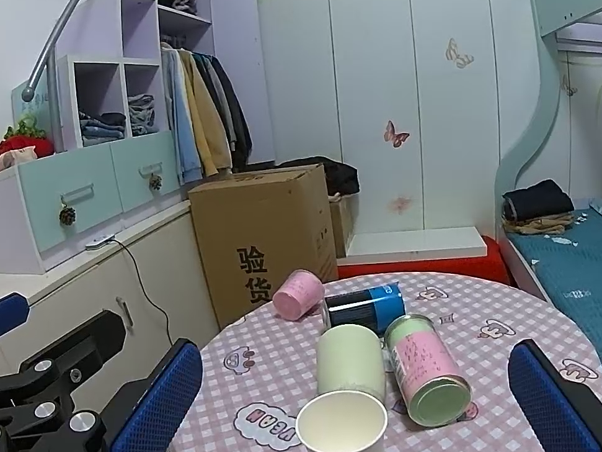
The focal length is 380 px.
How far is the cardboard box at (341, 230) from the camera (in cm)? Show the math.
Physical size ~ 27.2 cm
Edges: (341, 197), (342, 257)
Size in the image = sqrt((342 - 341)**2 + (257 - 197)**2) = 60 px
Distance from the camera = focal length * physical size / size in the image = 380 * 27.2 / 60 = 172.3 cm
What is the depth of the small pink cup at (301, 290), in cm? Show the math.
Physical size ~ 8.7 cm
Edges: (277, 310), (318, 278)
Size in the image = sqrt((318 - 277)**2 + (310 - 278)**2) = 52 px
Distance from the camera = focal length * physical size / size in the image = 380 * 8.7 / 52 = 63.6 cm
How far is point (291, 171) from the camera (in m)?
1.43
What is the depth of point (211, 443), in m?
0.36
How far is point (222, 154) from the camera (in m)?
1.53
